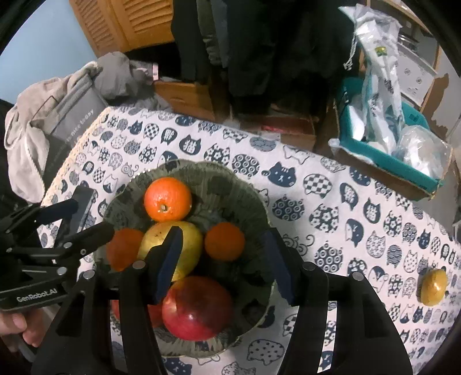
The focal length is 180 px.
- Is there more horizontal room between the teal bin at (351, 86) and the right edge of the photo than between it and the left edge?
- No
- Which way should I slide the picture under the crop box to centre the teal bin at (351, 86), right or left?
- Left
